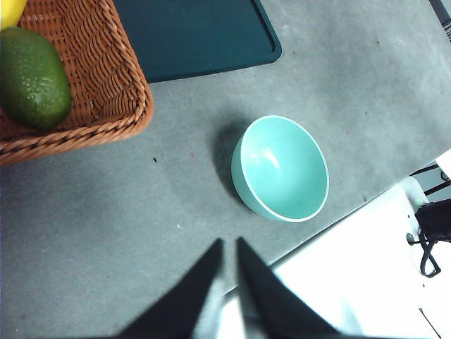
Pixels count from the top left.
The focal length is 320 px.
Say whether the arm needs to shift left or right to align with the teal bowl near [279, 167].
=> right
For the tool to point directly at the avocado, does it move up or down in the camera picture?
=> up
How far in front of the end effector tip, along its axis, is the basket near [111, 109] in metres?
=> around 0.189 meters
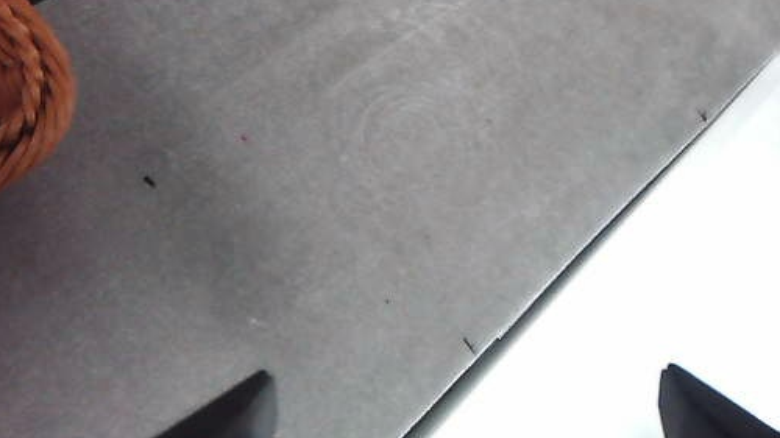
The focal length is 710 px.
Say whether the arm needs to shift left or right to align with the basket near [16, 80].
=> left
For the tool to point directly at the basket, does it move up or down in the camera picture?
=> up
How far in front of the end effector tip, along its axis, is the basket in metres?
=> around 0.123 meters
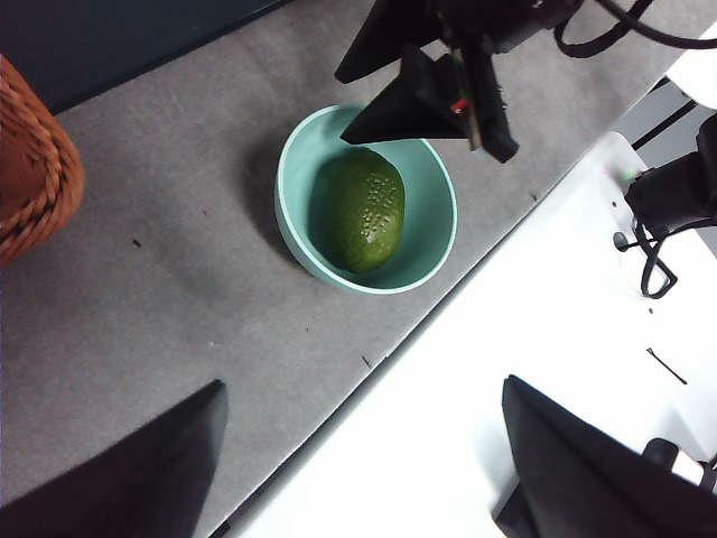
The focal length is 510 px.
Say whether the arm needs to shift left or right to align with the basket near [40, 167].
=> left
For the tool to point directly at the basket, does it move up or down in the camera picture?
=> up
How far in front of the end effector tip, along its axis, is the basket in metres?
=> around 0.124 meters
